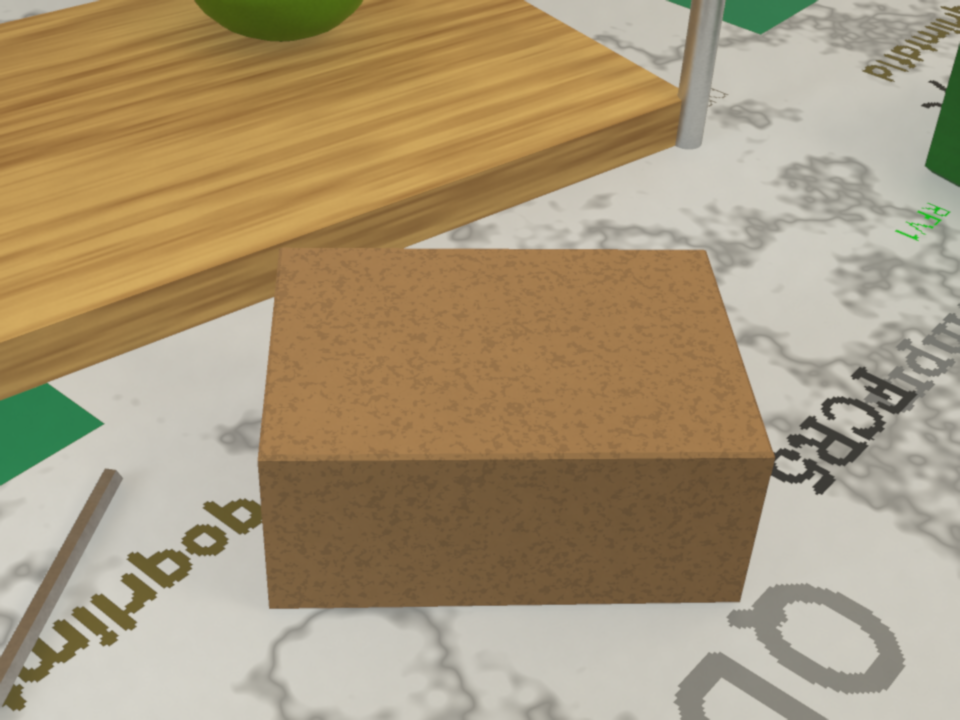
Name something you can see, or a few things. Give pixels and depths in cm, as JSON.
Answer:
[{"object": "box", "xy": [506, 430], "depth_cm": 25.4}]

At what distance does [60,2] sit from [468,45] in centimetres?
15.7

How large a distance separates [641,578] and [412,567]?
0.046 m

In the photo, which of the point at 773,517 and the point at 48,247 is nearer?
the point at 773,517

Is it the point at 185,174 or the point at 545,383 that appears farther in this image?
the point at 185,174

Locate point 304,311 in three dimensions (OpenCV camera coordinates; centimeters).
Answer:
(-3.6, -1.0, 28.0)

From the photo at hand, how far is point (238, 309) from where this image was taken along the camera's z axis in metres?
0.349

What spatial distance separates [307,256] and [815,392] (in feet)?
0.423

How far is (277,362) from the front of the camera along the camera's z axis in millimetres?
267

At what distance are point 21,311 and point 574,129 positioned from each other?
0.167 m

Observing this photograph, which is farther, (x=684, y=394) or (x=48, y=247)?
(x=48, y=247)

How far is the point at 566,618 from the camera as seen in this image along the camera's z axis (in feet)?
0.897

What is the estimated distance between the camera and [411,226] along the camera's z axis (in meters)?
0.372

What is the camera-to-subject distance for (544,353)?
273mm

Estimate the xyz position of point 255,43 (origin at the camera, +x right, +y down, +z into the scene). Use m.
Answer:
(-0.072, -0.101, 0.434)

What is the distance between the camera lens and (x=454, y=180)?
373 mm

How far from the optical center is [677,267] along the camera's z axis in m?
0.299

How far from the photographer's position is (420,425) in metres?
0.254
